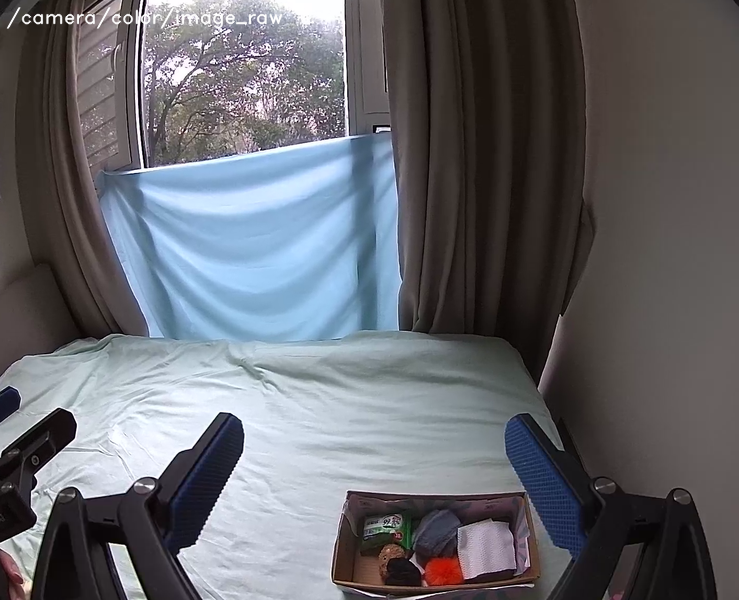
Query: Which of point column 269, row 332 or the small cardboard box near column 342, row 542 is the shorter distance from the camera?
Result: the small cardboard box near column 342, row 542
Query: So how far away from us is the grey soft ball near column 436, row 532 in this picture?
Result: around 38.7 centimetres
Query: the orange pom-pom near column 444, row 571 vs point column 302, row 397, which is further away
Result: point column 302, row 397
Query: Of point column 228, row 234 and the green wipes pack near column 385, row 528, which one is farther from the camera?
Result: point column 228, row 234
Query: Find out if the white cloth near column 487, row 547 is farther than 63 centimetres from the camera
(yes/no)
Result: no
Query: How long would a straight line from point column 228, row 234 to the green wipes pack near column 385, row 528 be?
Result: around 102.3 centimetres
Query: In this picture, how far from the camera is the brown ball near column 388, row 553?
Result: around 38.6 centimetres
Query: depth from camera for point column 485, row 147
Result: around 74.0 centimetres
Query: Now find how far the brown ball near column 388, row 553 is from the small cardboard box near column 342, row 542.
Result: around 7.7 centimetres
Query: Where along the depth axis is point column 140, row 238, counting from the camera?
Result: around 104.9 centimetres
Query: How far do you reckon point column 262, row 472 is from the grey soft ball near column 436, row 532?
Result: around 38.4 centimetres
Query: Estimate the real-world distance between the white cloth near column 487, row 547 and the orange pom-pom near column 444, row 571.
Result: around 7.8 centimetres
